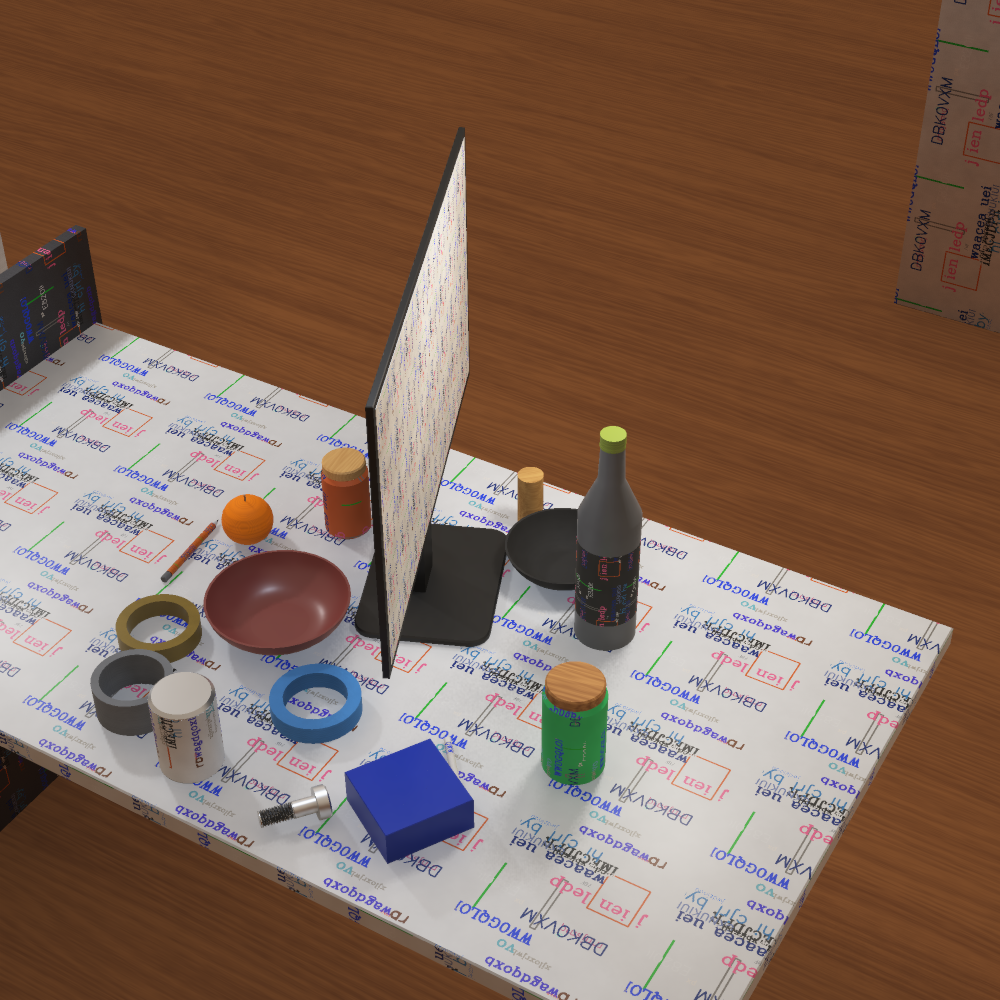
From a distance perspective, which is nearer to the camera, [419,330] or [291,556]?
[419,330]

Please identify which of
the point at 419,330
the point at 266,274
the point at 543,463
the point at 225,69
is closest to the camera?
the point at 419,330

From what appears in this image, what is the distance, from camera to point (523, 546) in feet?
7.458

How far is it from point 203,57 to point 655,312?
1891 millimetres

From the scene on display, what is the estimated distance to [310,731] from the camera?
2.015 meters

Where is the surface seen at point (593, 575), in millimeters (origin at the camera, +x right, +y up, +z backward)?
(110, -89, -2075)

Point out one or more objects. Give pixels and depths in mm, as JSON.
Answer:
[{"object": "can", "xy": [186, 727], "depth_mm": 1920}]

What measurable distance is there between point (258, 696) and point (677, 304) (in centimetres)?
232.1

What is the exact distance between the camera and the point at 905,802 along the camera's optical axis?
296.8 cm

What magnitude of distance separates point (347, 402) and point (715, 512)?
0.866 metres

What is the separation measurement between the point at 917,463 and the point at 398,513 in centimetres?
205.2

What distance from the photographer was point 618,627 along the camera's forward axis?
2125 millimetres

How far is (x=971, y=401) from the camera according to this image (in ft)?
12.698

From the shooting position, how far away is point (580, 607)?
6.969 ft

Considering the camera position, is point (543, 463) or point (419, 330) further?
point (543, 463)

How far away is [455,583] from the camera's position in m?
2.228

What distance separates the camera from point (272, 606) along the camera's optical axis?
7.234ft

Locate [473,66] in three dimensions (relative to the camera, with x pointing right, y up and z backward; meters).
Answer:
(-0.078, 1.283, -5.207)
